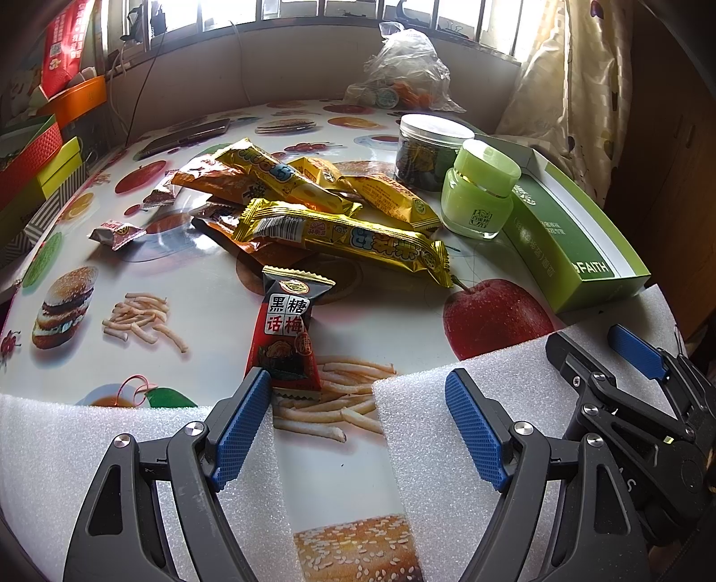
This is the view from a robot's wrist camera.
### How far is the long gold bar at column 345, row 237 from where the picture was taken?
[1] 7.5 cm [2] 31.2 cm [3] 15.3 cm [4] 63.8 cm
[3] 15.3 cm

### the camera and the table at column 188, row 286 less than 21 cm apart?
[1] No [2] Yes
[2] Yes

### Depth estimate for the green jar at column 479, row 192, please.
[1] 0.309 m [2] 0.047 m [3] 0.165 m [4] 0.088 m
[3] 0.165 m

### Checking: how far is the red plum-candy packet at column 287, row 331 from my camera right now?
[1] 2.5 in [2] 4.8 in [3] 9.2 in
[2] 4.8 in

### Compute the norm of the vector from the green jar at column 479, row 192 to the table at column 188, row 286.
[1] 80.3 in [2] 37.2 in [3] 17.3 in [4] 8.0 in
[4] 8.0 in

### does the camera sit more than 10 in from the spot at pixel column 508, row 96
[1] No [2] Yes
[2] Yes

